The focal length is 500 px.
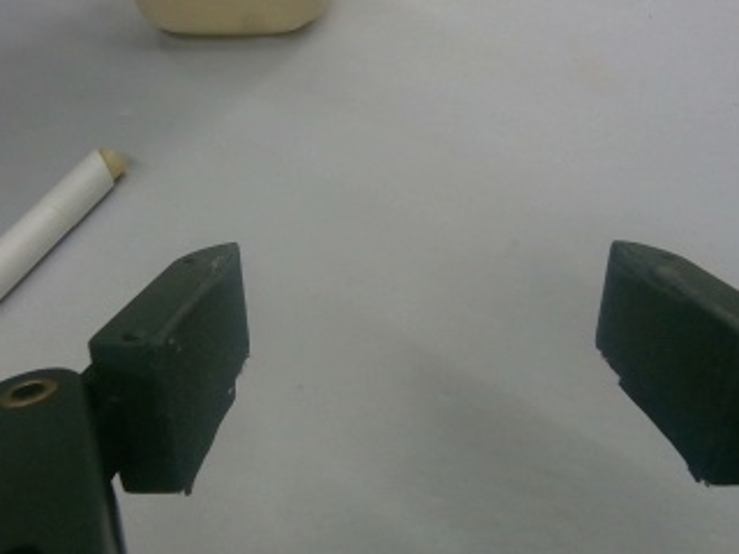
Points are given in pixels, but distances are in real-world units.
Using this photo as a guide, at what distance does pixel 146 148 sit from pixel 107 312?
6.9 centimetres

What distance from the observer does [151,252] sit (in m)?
0.169

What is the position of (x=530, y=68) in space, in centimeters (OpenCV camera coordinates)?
(6.8, -8.8, 20.9)

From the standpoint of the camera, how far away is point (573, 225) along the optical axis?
0.168 metres

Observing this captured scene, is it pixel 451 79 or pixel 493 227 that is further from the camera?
pixel 451 79

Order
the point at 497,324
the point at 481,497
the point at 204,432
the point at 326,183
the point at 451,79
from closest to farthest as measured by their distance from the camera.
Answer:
the point at 204,432 < the point at 481,497 < the point at 497,324 < the point at 326,183 < the point at 451,79

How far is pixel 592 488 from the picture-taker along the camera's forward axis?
12.7cm

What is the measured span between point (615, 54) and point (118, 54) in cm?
21.6

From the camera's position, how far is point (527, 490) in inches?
5.03

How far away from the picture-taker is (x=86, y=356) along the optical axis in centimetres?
15.2

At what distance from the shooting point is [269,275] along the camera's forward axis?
16.3 centimetres

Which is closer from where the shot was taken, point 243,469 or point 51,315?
point 243,469

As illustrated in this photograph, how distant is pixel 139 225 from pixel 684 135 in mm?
203

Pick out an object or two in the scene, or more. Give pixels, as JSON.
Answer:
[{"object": "beige box", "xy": [232, 12]}]

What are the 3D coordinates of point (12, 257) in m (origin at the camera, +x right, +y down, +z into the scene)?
(-0.111, -0.006, 0.159)

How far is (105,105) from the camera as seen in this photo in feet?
0.678

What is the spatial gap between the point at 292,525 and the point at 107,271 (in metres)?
0.101

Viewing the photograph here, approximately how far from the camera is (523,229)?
16.8cm
